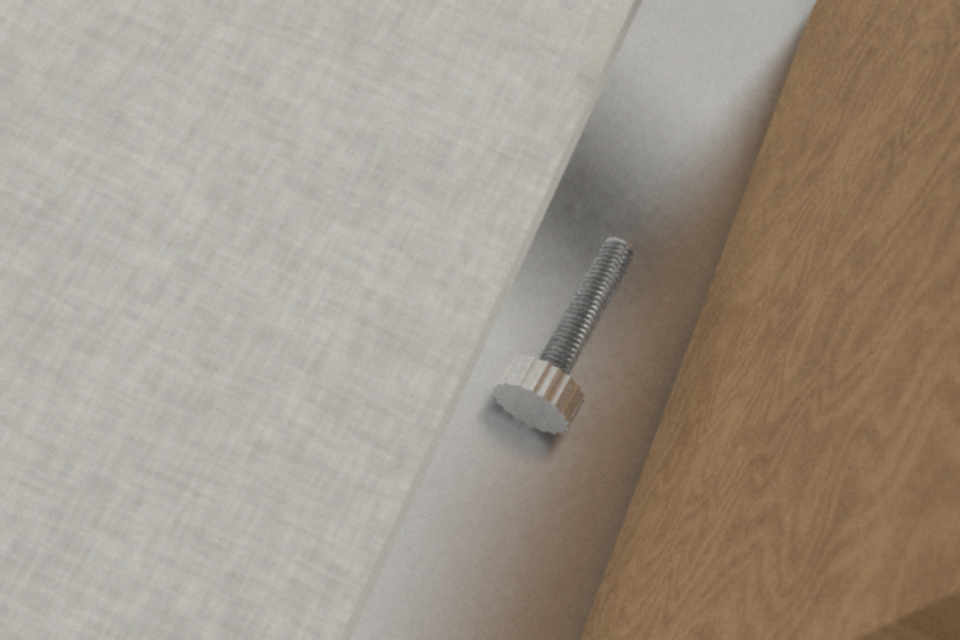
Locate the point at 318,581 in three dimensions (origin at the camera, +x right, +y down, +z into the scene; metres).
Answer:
(-0.104, 0.169, 1.016)

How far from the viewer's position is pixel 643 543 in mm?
317

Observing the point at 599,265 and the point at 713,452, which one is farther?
the point at 599,265

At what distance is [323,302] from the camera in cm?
108.9

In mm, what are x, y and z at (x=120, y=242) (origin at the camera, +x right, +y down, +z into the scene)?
(-247, -53, 1080)

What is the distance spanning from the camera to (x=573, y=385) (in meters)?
0.35

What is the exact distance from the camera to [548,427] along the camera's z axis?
0.35 metres

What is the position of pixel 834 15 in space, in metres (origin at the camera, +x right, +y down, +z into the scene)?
(0.084, -0.072, 0.373)

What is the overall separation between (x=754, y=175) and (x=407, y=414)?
0.70 meters

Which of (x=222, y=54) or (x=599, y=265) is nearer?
(x=599, y=265)

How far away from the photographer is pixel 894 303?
8.22 inches

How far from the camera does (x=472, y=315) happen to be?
1106 millimetres

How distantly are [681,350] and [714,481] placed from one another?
0.10m

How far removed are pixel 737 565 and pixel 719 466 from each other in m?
0.05

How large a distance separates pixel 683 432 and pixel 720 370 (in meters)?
0.02

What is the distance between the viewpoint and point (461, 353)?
1.09 meters

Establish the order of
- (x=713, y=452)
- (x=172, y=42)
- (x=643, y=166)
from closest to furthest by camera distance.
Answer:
1. (x=713, y=452)
2. (x=643, y=166)
3. (x=172, y=42)

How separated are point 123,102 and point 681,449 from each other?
871 mm

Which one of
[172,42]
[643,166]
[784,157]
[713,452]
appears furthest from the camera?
[172,42]

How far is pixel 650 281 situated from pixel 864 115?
102 millimetres

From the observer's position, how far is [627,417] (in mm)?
364

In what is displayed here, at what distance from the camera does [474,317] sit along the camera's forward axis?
1.10 meters

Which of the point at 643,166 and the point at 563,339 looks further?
the point at 643,166
